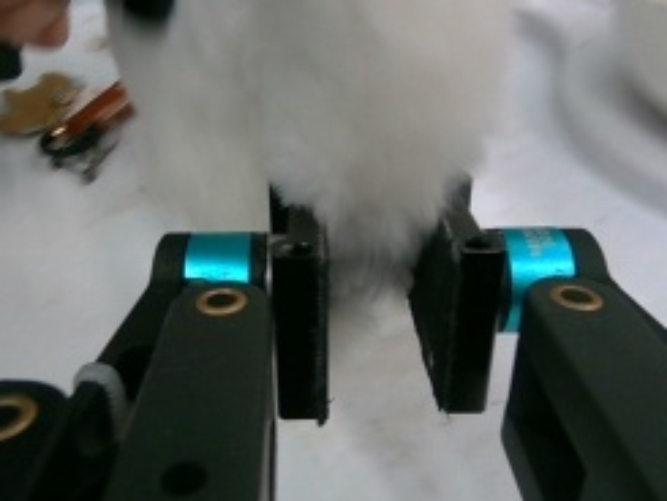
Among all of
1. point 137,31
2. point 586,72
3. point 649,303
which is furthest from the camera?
point 586,72

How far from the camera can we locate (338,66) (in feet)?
0.309

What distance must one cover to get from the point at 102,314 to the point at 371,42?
6.28 inches

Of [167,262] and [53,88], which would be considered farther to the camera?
[53,88]

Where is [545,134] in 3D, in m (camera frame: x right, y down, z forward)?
(0.098, -0.054, 0.276)

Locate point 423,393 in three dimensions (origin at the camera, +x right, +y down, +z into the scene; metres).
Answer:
(0.028, 0.045, 0.187)

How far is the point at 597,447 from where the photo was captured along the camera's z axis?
0.189 feet

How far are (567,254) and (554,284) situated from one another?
12mm

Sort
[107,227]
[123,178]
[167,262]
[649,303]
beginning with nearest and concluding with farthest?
1. [167,262]
2. [649,303]
3. [107,227]
4. [123,178]

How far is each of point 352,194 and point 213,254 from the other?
0.027 m

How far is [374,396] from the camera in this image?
7.38 inches

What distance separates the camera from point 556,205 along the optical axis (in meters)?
0.244

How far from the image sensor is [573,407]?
0.207ft

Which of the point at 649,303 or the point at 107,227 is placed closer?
the point at 649,303

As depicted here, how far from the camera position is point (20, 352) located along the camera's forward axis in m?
0.202

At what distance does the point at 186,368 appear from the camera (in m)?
0.063

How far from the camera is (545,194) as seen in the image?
24.8cm

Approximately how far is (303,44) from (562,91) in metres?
0.227

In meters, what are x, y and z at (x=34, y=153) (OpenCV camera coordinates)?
(-0.143, -0.046, 0.277)

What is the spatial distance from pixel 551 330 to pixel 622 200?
20.0 cm

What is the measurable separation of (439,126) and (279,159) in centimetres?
2.8

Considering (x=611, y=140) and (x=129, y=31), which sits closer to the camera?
(x=129, y=31)

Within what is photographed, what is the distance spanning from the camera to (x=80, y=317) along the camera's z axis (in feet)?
0.693
